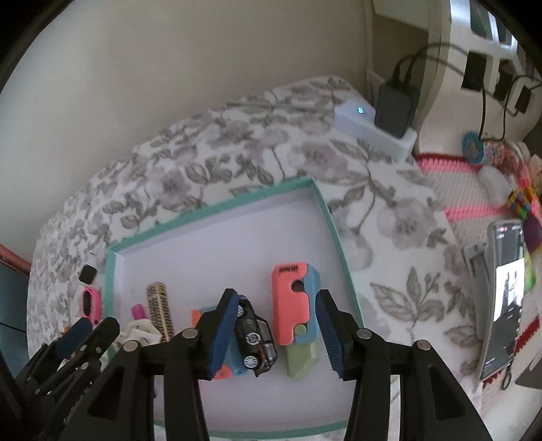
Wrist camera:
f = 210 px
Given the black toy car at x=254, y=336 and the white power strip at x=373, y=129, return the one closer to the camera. the black toy car
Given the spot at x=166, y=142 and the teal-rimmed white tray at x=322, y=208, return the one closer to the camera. the teal-rimmed white tray at x=322, y=208
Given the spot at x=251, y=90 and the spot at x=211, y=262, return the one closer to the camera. the spot at x=211, y=262
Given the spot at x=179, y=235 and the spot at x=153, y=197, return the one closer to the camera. the spot at x=179, y=235
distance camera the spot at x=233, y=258 211 mm
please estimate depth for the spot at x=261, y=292 192 mm
